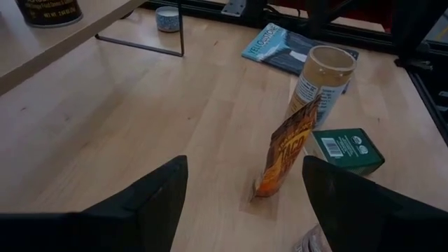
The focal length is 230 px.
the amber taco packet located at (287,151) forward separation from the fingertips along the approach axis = 3.8 in.
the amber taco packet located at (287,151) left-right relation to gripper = Right.
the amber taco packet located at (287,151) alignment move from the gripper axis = Right by 1.9 in, down by 1.5 in.
